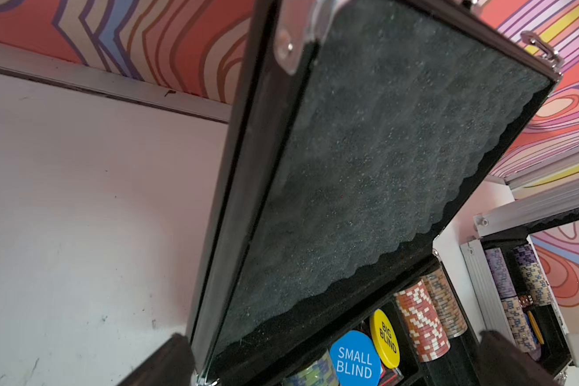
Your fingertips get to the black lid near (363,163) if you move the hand 0.02 m right, 0.03 m up and 0.07 m forward.
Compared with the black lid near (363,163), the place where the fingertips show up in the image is lower.
